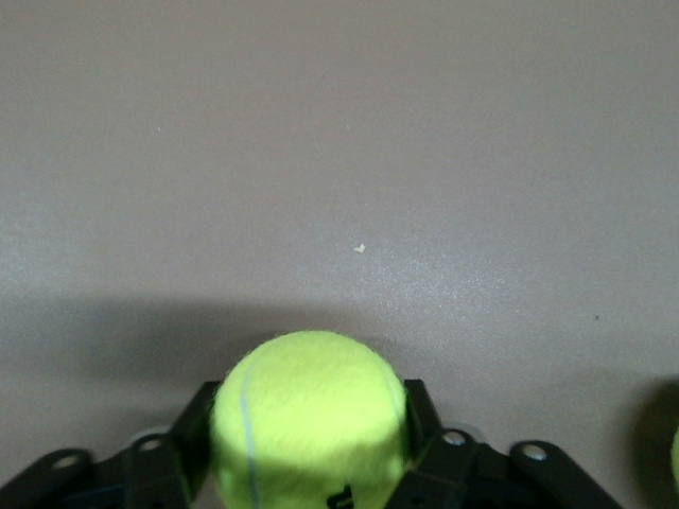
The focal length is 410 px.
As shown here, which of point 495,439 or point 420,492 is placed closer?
point 420,492

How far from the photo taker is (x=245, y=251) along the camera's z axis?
177 mm

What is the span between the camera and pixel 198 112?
186mm

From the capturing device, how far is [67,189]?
0.583ft

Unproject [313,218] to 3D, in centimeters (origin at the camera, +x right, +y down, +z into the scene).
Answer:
(-1.2, -1.6, 18.1)

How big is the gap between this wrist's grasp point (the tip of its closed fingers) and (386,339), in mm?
40

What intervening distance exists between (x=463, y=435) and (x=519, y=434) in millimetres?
72

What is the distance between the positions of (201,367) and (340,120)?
0.124m

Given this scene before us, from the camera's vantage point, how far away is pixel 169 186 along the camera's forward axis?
0.180 meters

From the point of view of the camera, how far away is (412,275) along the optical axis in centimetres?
17.9

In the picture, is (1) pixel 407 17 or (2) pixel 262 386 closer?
(2) pixel 262 386

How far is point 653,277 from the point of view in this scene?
0.600 ft

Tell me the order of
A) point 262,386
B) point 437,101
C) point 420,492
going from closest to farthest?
point 420,492 < point 262,386 < point 437,101

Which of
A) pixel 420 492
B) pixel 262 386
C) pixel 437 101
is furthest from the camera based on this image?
pixel 437 101

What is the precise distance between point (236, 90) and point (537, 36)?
0.487 ft

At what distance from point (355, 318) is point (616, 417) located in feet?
0.389

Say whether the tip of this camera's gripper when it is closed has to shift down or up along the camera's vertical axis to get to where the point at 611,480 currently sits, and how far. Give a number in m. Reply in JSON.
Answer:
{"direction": "down", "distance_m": 0.033}

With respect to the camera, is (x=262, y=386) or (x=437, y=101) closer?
(x=262, y=386)

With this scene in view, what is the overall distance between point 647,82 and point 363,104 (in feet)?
0.458

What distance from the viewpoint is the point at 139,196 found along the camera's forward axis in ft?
0.586

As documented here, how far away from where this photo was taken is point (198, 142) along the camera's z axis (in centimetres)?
18.4

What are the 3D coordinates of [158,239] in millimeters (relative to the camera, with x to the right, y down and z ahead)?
(-79, -7, 176)

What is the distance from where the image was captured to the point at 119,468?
106mm

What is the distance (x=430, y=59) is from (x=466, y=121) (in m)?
0.035

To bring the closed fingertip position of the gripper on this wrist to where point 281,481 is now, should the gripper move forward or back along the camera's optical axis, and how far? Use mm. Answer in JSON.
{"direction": "back", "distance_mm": 53}

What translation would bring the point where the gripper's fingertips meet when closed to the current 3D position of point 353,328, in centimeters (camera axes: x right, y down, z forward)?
(1.6, -2.9, 1.0)

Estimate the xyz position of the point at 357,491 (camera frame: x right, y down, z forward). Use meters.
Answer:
(0.004, 0.065, 0.112)
